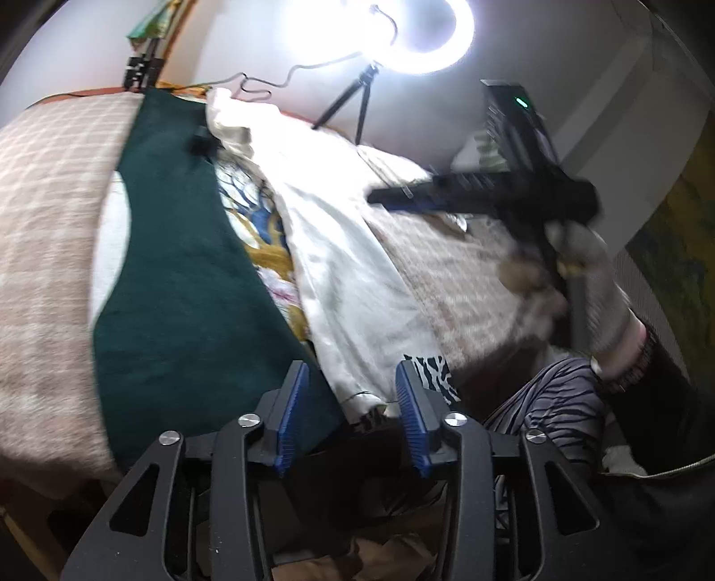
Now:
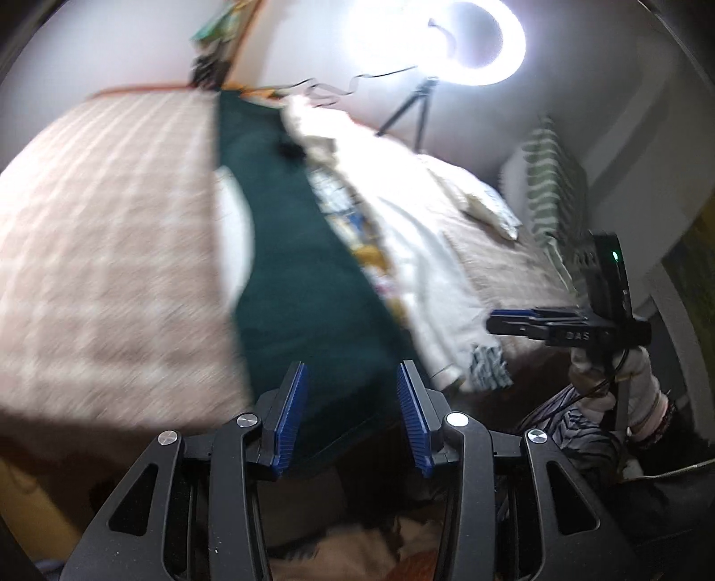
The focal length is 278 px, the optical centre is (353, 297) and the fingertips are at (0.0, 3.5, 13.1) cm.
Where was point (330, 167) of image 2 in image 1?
[243, 159]
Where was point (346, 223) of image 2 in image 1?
[251, 219]
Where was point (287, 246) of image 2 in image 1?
[171, 249]
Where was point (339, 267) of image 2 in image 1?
[230, 270]
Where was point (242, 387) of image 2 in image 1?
[101, 418]
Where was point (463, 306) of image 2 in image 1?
[393, 310]
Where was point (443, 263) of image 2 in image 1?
[370, 259]
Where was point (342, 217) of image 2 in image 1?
[248, 213]
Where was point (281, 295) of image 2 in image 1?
[156, 308]
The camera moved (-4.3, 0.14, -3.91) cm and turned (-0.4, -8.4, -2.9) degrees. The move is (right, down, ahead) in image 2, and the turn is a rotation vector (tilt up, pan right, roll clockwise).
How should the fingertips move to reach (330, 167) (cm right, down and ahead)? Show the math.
Same point in image 1: (243, 159)
Lens distortion: too large to triangulate
Depth ≈ 30.3 cm
Right of the camera ≈ -2.7 cm
Down from the camera ≈ -15.3 cm
From the fingertips = (right, down, depth) - fingertips = (-2.7, -15.3, 30.3) - (0.0, 3.5, 13.1) = (-2.7, -18.8, 17.2) cm
Would the fingertips close on that exact spot? no
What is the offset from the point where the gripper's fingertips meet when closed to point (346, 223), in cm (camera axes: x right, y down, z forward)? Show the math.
Same point in image 1: (251, 219)
Lens distortion: too large to triangulate
Depth ≈ 25.7 cm
Right of the camera ≈ -0.7 cm
Down from the camera ≈ -7.0 cm
From the fingertips = (right, down, depth) - fingertips = (-0.7, -7.0, 25.7) - (0.0, 3.5, 13.1) = (-0.7, -10.5, 12.6) cm
Would the fingertips close on that exact spot? no
